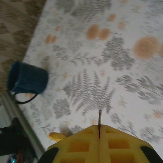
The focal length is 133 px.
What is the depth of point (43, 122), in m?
0.37
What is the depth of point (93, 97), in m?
0.28
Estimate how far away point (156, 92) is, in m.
0.20
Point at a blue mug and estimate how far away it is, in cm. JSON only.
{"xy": [26, 81], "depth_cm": 34.8}
